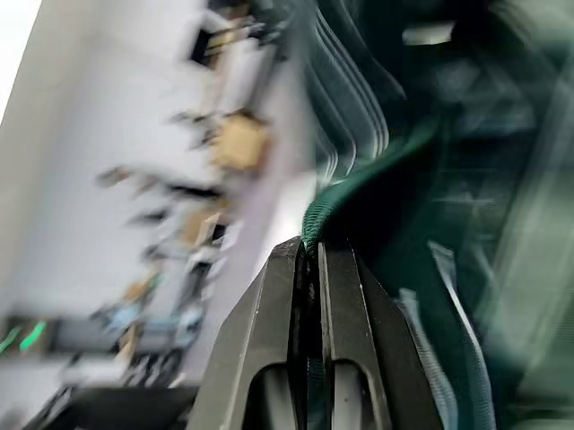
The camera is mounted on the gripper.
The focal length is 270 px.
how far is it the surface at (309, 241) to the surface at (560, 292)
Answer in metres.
approximately 0.121m
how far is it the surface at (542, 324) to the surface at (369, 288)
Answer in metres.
approximately 0.110m
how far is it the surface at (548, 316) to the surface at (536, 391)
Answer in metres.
approximately 0.032m
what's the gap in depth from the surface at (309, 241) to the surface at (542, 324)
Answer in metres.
approximately 0.039m
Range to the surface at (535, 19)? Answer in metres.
approximately 0.137m
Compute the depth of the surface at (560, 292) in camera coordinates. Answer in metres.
approximately 0.118m
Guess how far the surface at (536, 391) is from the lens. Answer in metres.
approximately 0.114m
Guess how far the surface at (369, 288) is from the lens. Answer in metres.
approximately 0.066m
